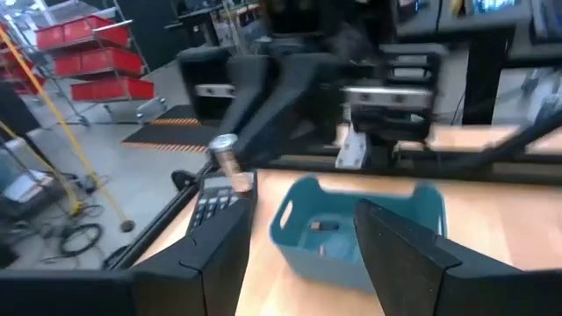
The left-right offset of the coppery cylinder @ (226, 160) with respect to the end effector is 3.5 cm to the left.
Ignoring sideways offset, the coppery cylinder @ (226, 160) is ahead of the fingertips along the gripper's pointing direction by 2.0 cm.
